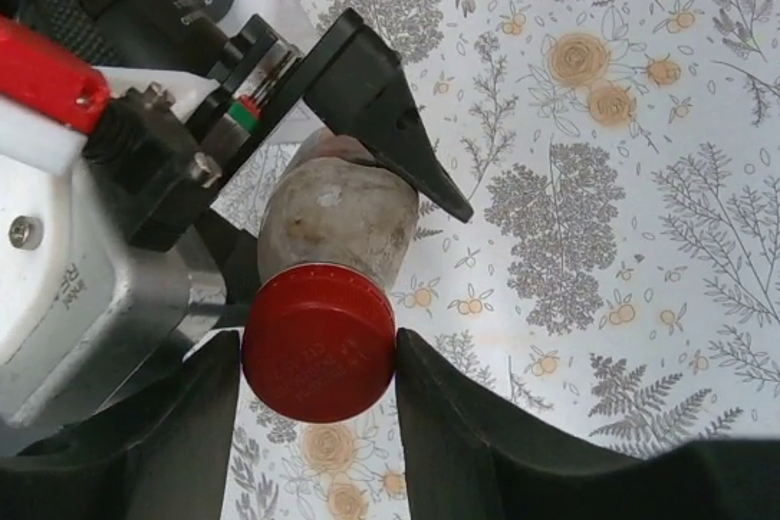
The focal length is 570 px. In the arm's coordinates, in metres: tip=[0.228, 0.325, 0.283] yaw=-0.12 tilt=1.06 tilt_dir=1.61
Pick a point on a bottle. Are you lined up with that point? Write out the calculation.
Bottle: at (344, 214)
Spot straight below the gripper: (317, 343)
Gap right in the image ≈ 0.001 m
Gap up in the image ≈ 0.042 m
Image right, in the arm's axes = (cos(yaw), sin(yaw)) = (cos(-0.12), sin(-0.12)) = (0.993, -0.120)
Image up, in the arm's axes = (-sin(yaw), cos(yaw)) = (0.120, 0.993)
Move = gap right * image right + gap up * image up = 0.001 * (0.993, -0.120) + 0.042 * (0.120, 0.993) = (0.006, 0.042) m
Target = tip + move = (0.228, 0.325) + (0.006, 0.042) = (0.234, 0.367) m
Distance to move = sqrt(0.006^2 + 0.042^2) = 0.042 m
Lined up (within 0.02 m)? 0.042 >= 0.02, so no
